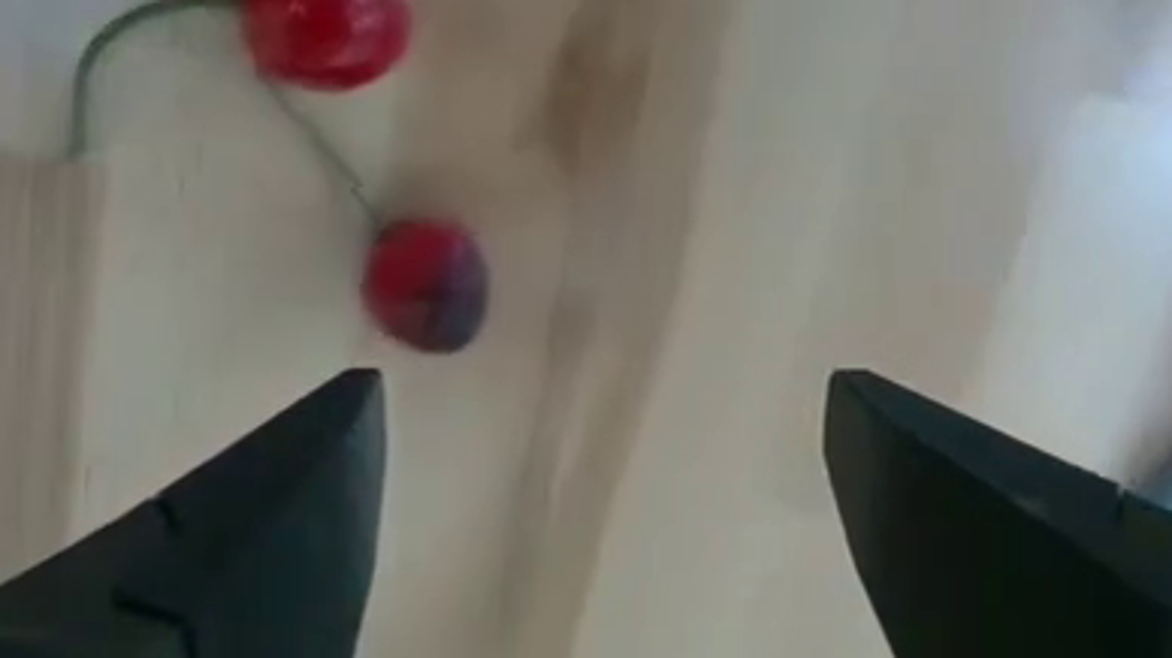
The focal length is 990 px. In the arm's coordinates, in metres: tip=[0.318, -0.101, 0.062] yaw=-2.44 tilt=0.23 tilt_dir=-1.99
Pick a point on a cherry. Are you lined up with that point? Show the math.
Cherry: at (324, 7)
Where the gripper would land: (518, 244)
Error right in the picture ≈ -0.032 m
Error up in the picture ≈ 0.043 m
Picture right, in the arm's axes = (cos(yaw), sin(yaw)) = (cos(-2.44), sin(-2.44)) = (-0.764, -0.645)
Picture up, in the arm's axes = (-sin(yaw), cos(yaw)) = (0.645, -0.764)
Move = error right × picture right + error up × picture up = -0.032 × (-0.764, -0.645) + 0.043 × (0.645, -0.764) = (0.052, -0.012) m
Goal = tip + move = (0.318, -0.101) + (0.052, -0.012) = (0.370, -0.113) m
Length of the move = √(0.052² + (-0.012)²) = 0.053 m
Lined up (within 0.02 m)? 0.053 ≥ 0.02, so no
